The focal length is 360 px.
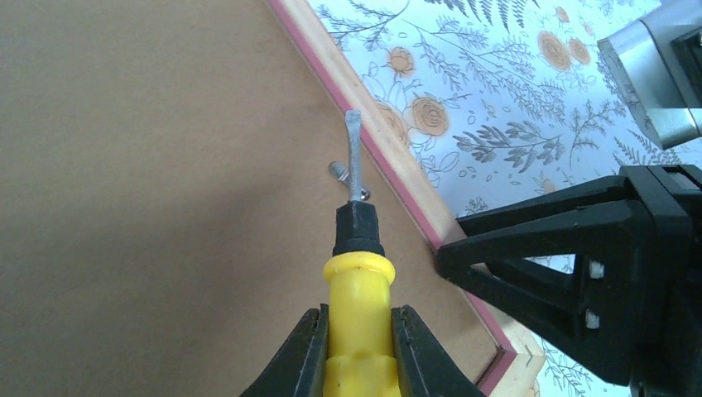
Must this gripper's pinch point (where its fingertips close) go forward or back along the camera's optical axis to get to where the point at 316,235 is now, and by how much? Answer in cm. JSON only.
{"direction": "forward", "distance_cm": 6.0}

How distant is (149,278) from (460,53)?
0.233 meters

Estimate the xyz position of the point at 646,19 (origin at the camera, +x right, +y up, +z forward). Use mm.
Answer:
(87, 53, 105)

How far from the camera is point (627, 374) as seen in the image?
0.411 feet

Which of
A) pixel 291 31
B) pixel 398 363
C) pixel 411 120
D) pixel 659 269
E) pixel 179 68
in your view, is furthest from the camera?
pixel 411 120

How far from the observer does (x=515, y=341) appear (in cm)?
17.4

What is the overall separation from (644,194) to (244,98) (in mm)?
163

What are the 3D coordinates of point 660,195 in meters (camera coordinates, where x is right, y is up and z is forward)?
(0.108, 0.001, 0.124)

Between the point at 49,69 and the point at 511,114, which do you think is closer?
the point at 49,69

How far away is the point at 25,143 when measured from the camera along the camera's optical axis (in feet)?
0.408

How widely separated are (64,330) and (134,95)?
0.088m

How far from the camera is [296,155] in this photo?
16.3 cm

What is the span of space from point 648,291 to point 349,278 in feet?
0.330

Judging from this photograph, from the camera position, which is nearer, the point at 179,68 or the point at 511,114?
the point at 179,68

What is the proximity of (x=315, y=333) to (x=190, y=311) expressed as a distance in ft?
0.236

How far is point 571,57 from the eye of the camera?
0.319 meters

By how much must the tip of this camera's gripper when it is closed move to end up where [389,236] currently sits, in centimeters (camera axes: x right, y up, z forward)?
(1.5, 1.6, 7.3)

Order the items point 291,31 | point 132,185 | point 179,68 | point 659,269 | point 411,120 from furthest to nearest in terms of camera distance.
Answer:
point 411,120
point 291,31
point 179,68
point 132,185
point 659,269

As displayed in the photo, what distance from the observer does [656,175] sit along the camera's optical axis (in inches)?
5.67

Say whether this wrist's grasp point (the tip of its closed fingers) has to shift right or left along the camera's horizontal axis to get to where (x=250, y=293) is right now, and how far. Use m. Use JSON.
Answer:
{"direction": "left", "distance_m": 0.041}

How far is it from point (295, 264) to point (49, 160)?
0.314ft

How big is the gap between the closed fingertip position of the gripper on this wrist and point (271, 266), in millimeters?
60

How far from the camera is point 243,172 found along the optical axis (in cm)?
15.0

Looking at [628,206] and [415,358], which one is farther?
[628,206]

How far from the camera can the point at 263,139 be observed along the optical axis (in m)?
0.158

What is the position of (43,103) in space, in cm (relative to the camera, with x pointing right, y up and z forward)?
(-11.3, 3.4, 13.0)

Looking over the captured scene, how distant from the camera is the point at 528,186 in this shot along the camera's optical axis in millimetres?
240
